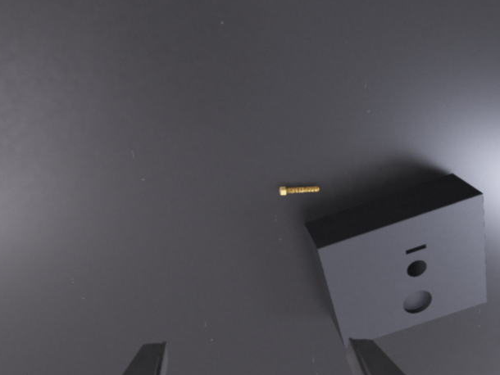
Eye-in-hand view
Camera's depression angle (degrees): 63 deg
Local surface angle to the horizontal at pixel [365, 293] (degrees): 0 deg
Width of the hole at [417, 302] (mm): 31mm
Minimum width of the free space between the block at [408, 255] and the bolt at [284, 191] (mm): 34mm
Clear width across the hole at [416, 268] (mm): 21mm
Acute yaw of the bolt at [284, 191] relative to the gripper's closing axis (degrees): 1 deg
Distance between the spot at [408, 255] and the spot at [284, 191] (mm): 138mm
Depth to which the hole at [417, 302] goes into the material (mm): 6mm
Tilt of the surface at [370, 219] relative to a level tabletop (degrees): 90 deg
